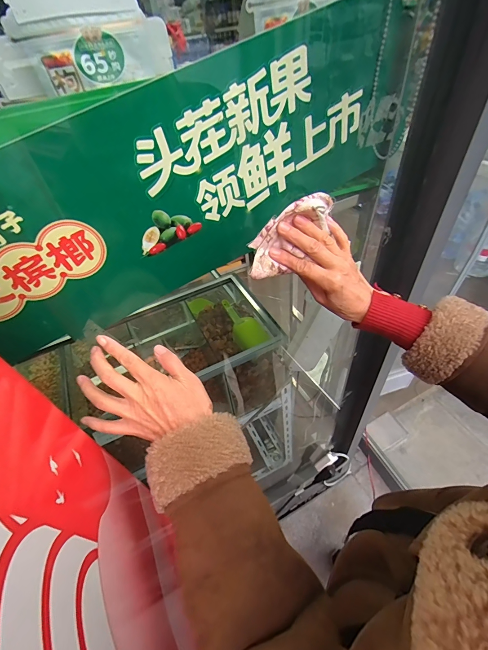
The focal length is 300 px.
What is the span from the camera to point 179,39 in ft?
6.798

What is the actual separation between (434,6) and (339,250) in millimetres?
288

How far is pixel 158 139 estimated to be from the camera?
14.84 inches

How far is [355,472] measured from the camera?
48.57 inches

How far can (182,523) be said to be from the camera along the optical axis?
281 mm

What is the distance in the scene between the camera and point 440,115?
1.257 ft

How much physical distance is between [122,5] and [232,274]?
1.819ft

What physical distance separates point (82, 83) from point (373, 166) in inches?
18.16

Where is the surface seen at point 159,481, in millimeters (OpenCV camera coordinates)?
(-81, 150, 290)

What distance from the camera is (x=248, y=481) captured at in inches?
11.87

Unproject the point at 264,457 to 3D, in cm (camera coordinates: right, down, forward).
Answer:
(8.2, 53.5, 122.1)

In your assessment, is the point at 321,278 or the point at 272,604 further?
the point at 321,278

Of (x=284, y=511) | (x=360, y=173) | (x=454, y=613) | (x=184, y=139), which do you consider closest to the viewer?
(x=454, y=613)

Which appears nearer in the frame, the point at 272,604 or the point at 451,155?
the point at 272,604

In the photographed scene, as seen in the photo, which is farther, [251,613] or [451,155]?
[451,155]

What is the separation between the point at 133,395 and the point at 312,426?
1.173m

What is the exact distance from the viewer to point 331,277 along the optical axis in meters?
0.370

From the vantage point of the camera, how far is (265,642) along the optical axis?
0.769 ft

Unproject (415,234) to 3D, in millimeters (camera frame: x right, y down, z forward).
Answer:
(285, -151, 504)

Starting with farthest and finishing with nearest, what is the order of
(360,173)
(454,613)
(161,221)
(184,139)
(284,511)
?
(284,511) > (360,173) > (161,221) > (184,139) > (454,613)

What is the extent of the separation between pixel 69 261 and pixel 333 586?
1.817 feet

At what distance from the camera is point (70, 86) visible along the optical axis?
416 mm

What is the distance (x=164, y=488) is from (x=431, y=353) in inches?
13.23
